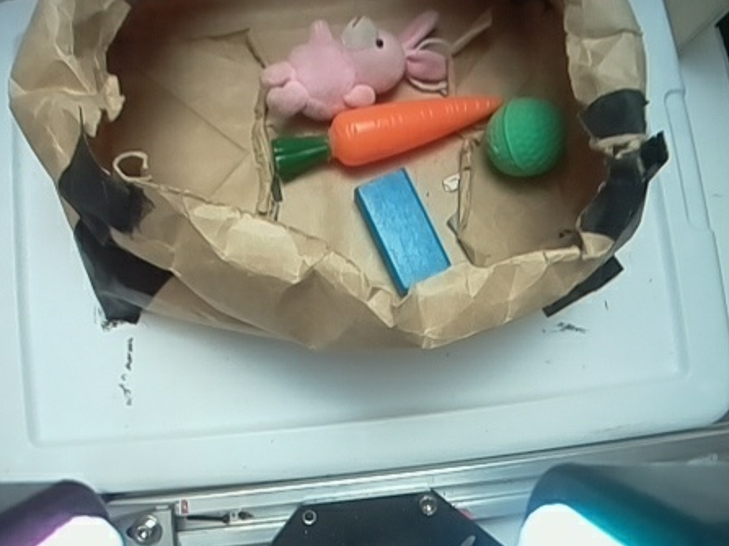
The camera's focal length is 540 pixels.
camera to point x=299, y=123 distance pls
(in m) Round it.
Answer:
Point x=299, y=123 appears at a camera distance of 0.30 metres.
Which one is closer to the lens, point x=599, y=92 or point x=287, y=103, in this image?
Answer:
Looking at point x=599, y=92 and point x=287, y=103, what sits nearer the lens is point x=599, y=92.
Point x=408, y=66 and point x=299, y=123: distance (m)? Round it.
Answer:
The segment joining point x=408, y=66 and point x=299, y=123 has a length of 0.07 metres.
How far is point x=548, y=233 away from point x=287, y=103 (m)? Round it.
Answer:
Point x=548, y=233 and point x=287, y=103 are 0.16 metres apart.
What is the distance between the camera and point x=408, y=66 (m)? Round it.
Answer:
From where the picture was taken, point x=408, y=66 is about 0.31 metres away.
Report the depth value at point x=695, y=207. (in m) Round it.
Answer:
The depth of point x=695, y=207 is 0.31 metres.
